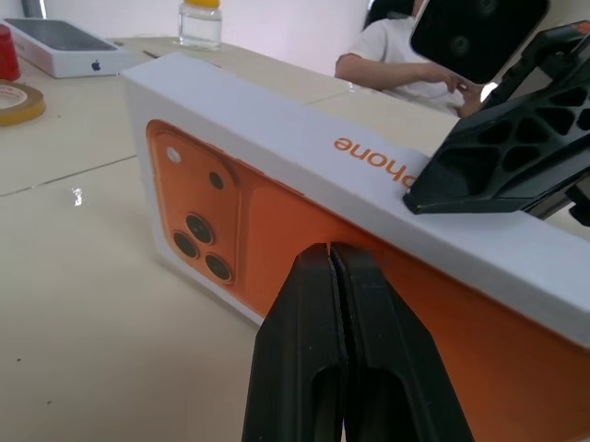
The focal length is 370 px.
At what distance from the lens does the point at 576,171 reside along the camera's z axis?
8.8 centimetres

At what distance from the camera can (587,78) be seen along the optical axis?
0.301ft

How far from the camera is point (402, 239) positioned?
93 mm

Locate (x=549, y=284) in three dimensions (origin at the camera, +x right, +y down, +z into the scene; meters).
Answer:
(0.057, 0.014, 0.080)

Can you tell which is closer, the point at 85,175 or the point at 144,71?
the point at 144,71

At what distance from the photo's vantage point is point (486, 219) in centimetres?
9.1

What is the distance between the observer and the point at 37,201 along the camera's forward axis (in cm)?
21.7

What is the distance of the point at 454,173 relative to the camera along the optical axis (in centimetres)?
9.2

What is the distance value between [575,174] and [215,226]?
11.7 cm

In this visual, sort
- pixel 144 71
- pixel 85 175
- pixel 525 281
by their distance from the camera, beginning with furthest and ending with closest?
pixel 85 175 > pixel 144 71 > pixel 525 281

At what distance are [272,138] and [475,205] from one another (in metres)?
0.059

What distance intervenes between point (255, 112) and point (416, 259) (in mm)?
67

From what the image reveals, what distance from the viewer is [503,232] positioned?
0.290ft

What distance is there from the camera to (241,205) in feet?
0.419

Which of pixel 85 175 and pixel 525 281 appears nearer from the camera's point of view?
pixel 525 281

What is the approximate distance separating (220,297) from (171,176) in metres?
0.066

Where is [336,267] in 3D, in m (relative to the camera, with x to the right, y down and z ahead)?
(0.010, 0.011, 0.089)

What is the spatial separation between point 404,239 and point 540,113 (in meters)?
0.047

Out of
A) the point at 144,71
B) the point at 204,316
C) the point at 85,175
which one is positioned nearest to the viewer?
the point at 144,71

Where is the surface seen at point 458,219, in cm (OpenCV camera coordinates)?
(4.1, -0.1, 9.0)

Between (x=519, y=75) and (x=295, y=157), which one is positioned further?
(x=519, y=75)

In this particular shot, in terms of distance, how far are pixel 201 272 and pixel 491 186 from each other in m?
0.129

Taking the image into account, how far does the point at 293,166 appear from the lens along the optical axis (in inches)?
4.06
